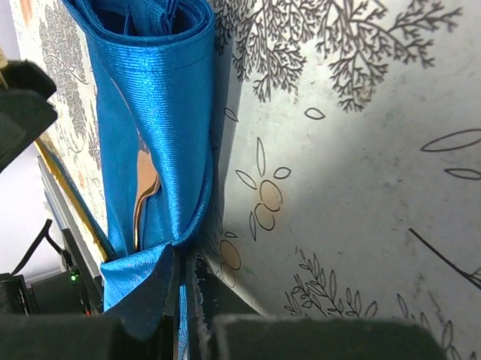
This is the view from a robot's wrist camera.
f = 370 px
- Please report the left/right offset of the blue cloth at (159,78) from the gripper. (Unit: cm) Tell me briefly.
- About 0.6 centimetres to the left.
